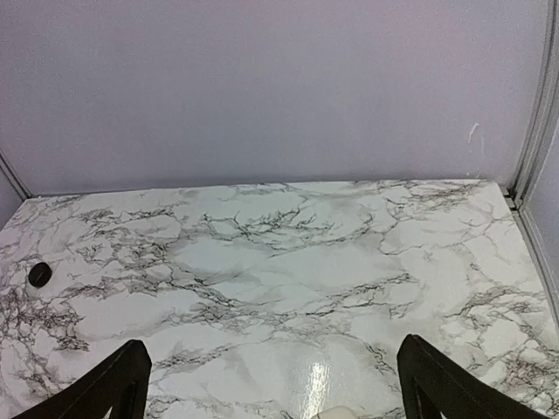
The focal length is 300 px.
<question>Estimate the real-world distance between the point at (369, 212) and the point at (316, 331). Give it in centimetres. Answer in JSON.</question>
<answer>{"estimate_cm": 18.4}</answer>
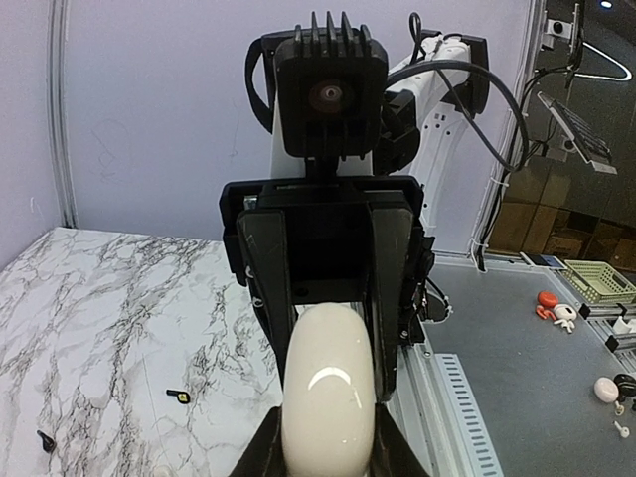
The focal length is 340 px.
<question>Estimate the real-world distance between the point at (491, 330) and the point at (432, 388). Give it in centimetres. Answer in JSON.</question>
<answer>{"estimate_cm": 19.2}</answer>
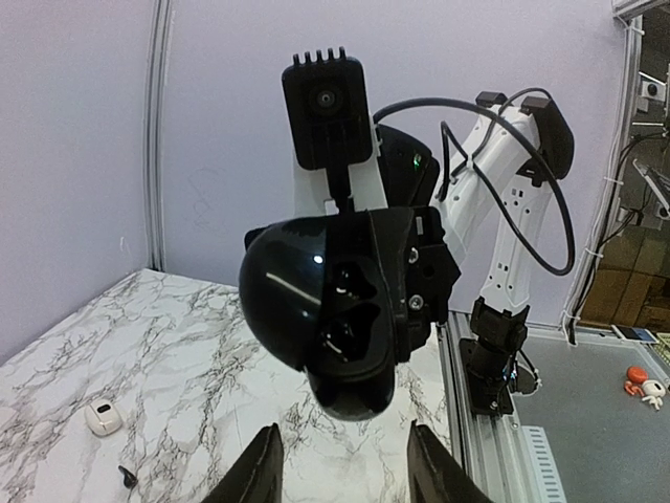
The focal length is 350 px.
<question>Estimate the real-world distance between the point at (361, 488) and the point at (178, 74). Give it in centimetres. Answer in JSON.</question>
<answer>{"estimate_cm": 85.5}</answer>
